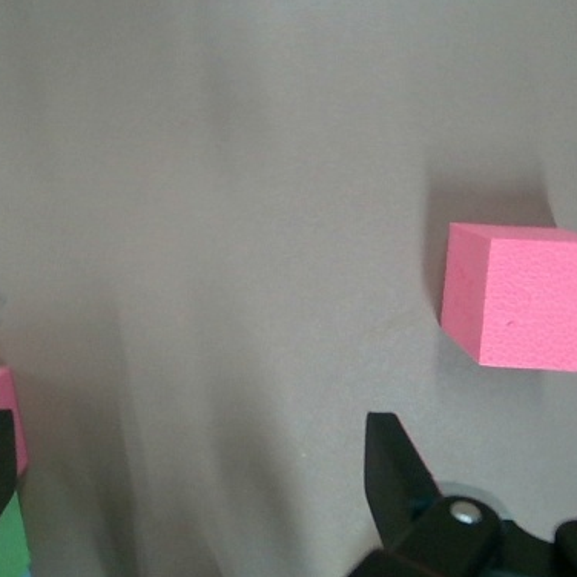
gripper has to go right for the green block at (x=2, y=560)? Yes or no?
No.

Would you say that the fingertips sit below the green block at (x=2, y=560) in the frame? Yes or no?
No.

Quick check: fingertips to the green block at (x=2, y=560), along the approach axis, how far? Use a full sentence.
Depth-wise, along the approach, the green block at (x=2, y=560) lies in front of the fingers by 15.0 centimetres.

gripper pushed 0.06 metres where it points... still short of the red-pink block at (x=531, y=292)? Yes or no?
Yes.

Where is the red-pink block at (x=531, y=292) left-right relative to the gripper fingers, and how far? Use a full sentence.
For the fingers to line up with the red-pink block at (x=531, y=292), the hand should shift 14.8 centimetres right.

